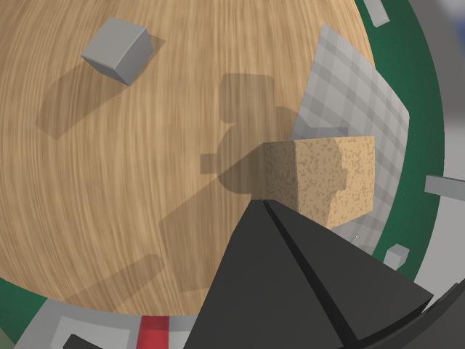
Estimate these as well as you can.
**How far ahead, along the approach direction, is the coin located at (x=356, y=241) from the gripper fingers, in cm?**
7.9

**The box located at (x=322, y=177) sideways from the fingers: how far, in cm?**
right 4.8

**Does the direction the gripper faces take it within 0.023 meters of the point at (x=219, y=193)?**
no

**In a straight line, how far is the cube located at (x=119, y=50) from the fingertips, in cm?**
16.1

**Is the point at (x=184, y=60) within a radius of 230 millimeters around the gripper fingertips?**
yes

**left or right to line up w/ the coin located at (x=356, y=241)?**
right

